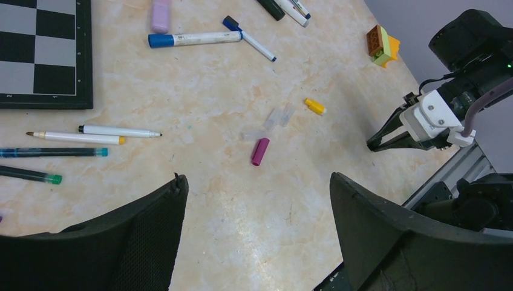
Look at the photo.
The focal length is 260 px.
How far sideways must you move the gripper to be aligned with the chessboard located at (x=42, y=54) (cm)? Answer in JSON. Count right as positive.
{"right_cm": -23.3}
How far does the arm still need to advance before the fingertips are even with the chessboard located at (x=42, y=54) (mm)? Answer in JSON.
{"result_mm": 170}
